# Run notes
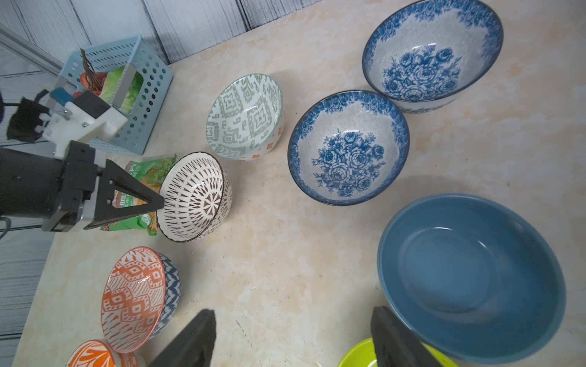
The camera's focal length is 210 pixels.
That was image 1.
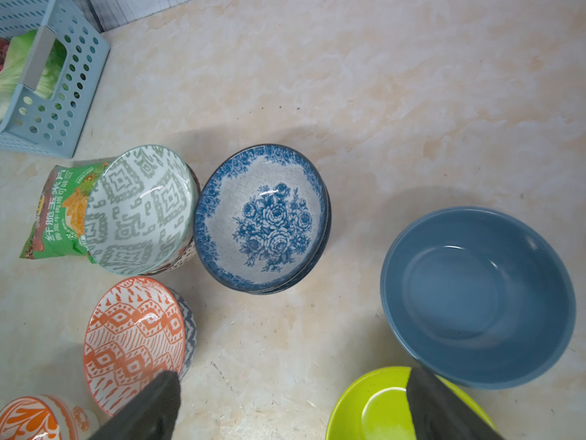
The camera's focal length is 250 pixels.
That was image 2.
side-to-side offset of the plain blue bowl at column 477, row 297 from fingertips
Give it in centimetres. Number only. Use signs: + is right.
15
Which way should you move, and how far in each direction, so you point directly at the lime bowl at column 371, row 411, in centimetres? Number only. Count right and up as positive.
(7, -12)
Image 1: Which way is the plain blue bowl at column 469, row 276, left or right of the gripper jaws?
right
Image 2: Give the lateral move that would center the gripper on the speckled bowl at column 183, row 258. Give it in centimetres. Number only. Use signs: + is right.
-10
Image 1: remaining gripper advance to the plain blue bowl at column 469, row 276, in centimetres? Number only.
7
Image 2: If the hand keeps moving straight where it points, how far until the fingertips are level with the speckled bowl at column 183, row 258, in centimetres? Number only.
13
